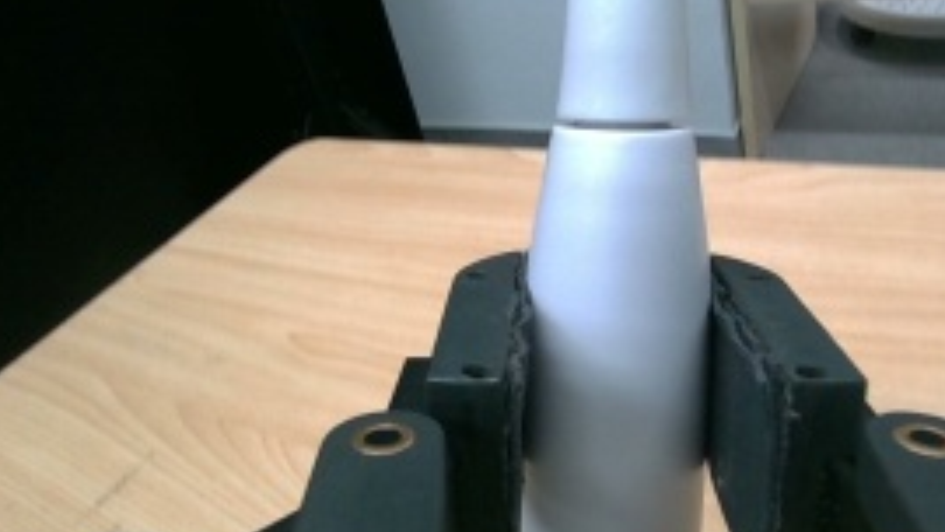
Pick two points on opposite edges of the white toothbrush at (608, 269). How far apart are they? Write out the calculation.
Real span ≈ 2.2 cm
Edge pixels: (530, 268), (708, 271)
Span in the image = √((708 - 530)² + (271 - 268)²) = 178 px
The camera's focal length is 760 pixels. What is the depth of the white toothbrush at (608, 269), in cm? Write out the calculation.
Depth = focal length × real span / span in the image = 760 × 2.2 / 178 = 9.4 cm
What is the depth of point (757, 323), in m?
0.085
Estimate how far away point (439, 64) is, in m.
1.631
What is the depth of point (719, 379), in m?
0.093
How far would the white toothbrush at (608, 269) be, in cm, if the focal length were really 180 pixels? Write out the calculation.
Depth = focal length × real span / span in the image = 180 × 2.2 / 178 = 2.2 cm
